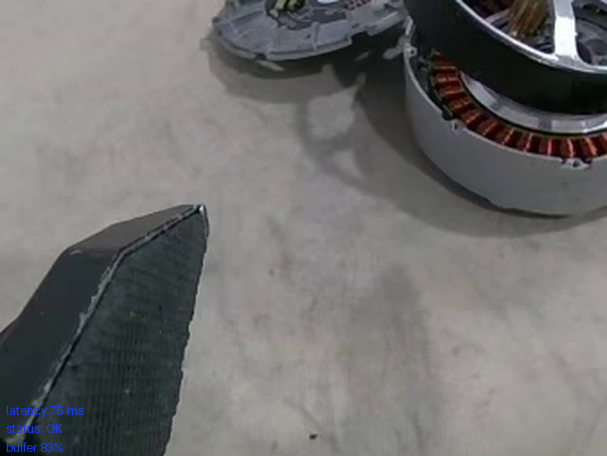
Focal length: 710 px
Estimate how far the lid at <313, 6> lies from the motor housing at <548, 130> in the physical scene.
10.3 centimetres
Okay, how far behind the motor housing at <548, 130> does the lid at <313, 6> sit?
6.4 centimetres
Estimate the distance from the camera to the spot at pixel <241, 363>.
18.2 centimetres
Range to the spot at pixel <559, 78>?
17.3 centimetres
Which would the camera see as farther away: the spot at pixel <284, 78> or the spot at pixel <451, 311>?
The spot at pixel <284, 78>
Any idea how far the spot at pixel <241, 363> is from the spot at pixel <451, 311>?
5.4 centimetres
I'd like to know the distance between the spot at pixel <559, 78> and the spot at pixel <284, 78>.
10.0 centimetres
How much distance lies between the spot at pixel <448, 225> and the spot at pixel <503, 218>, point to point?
1.6 centimetres
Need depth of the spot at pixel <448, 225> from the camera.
19.7 centimetres
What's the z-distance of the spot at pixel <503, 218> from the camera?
19.4 centimetres
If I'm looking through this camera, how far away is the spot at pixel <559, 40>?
17.8 centimetres
